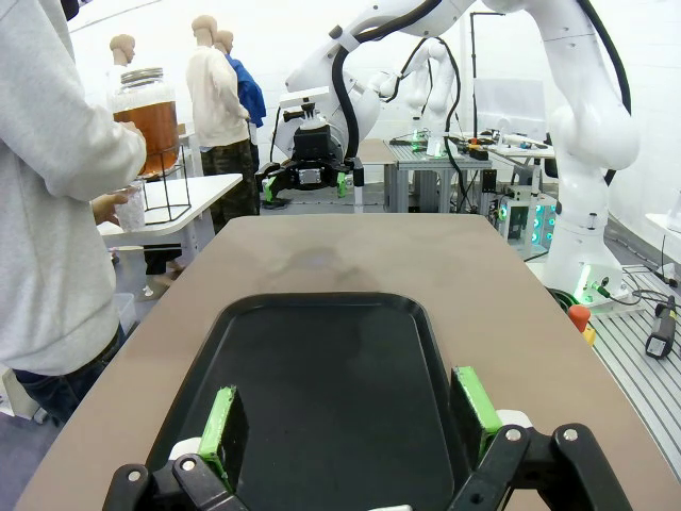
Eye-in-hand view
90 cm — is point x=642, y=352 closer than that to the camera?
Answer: Yes.
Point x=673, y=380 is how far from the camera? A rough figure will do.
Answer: 48 cm.
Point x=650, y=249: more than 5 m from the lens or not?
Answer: No.
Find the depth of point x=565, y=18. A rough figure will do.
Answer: 44 cm.
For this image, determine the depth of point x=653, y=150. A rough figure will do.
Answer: 232 cm.
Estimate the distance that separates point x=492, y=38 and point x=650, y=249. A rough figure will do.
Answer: 263 cm.
